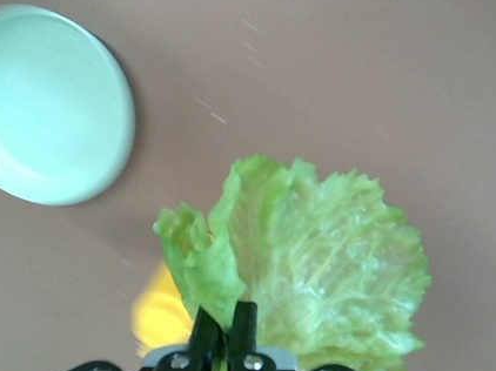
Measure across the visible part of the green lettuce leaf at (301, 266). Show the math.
Actual span ≈ 10.3 cm
Edges: (162, 243), (426, 287)
Span in pixels = √((426 - 162)² + (287 - 243)²) = 268 px
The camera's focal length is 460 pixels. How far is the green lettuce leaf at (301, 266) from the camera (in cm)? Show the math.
Depth = focal length · actual span / span in pixels = 460 · 10.3 / 268 = 17.7 cm
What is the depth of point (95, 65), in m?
0.459
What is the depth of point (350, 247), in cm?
17.1
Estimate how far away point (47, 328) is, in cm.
55.9
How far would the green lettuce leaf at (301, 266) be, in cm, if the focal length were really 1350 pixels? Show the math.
Depth = focal length · actual span / span in pixels = 1350 · 10.3 / 268 = 51.9 cm
